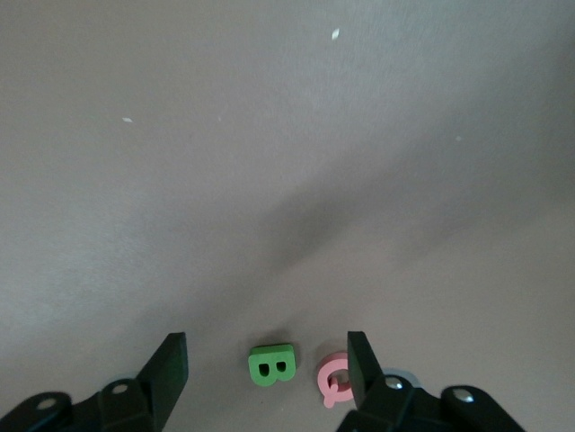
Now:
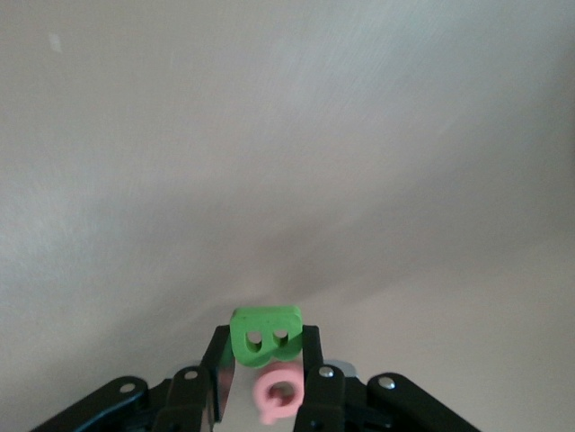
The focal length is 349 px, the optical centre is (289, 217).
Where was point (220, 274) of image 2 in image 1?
[278, 290]
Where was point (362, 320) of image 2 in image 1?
[403, 316]
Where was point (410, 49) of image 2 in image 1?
[416, 82]
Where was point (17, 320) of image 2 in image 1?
[119, 347]
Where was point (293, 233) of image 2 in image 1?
[335, 249]
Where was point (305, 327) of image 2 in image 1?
on the gripper
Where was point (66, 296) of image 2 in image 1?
[155, 323]
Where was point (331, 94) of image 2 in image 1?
[353, 129]
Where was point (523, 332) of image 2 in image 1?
[551, 311]
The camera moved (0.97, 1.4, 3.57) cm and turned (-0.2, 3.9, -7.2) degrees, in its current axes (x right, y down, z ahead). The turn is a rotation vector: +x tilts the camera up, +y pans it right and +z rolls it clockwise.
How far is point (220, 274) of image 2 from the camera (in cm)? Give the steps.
Match in image 1: (278, 290)
Lens distortion: small
Without the rotation = (278, 290) rotated by (0.2, -3.9, 7.2) degrees = (245, 286)
Shift in x = 245 - 220 = 25 px
Pixels from centre = 245 - 289 = -44 px
Depth = (focal length × move right - pixels from centre × move ahead) / shift = (349 × 0.97 - (-44) × 3.57) / 25 = (338.53 - (-157.08)) / 25 = 495.61 / 25 = 19.8 cm
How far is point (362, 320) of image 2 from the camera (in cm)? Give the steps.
Match in image 1: (403, 316)
Lens distortion: small
Without the rotation = (403, 316) rotated by (0.2, -3.9, 7.2) degrees = (364, 325)
Shift in y = 325 - 320 = 5 px, too small to triangulate
Depth by eye ≈ 20.7 cm
